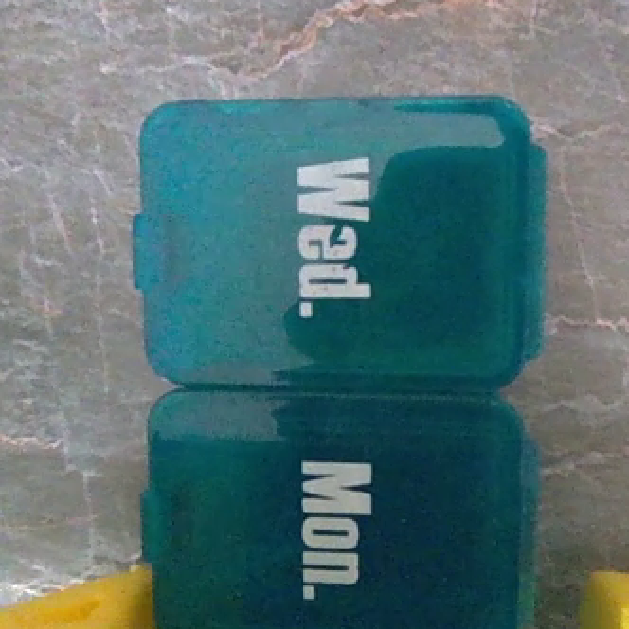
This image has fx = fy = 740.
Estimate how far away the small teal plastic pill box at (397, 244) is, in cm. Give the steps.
Actual size: about 4.1 cm
Edge pixels: (135, 244), (540, 244)
Size in pixels = 540 - 135 = 405 px
Distance from the camera = focal length * actual size / size in pixels = 740 * 4.1 / 405 = 7.5 cm
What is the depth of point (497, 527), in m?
0.076
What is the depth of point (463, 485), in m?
0.075
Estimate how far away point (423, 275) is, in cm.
7.2
